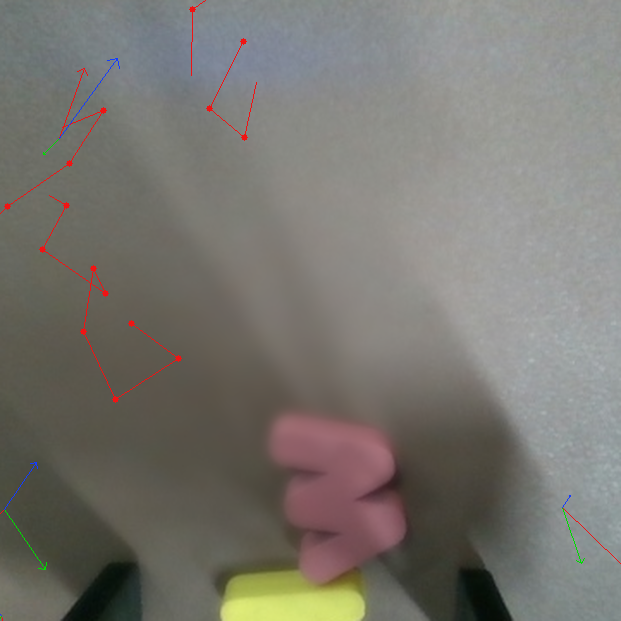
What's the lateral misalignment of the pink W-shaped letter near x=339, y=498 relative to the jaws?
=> right 1.0cm
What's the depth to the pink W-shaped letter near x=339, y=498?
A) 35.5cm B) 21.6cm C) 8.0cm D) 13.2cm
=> D)
